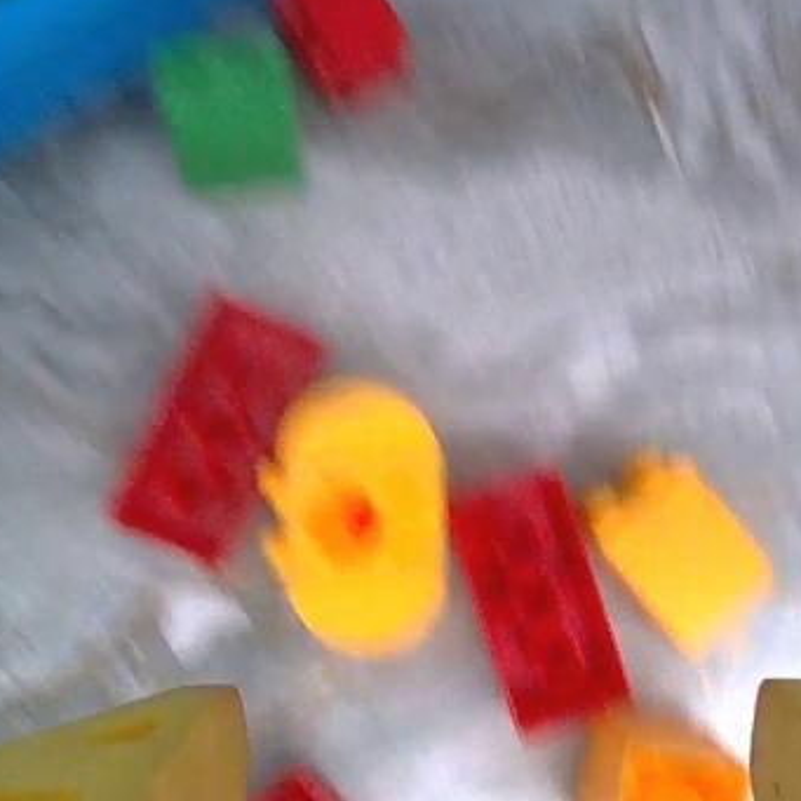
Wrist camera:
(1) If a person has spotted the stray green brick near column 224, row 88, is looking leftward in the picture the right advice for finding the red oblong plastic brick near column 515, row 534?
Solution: no
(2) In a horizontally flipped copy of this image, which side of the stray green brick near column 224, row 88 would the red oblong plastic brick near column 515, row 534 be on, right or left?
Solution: left
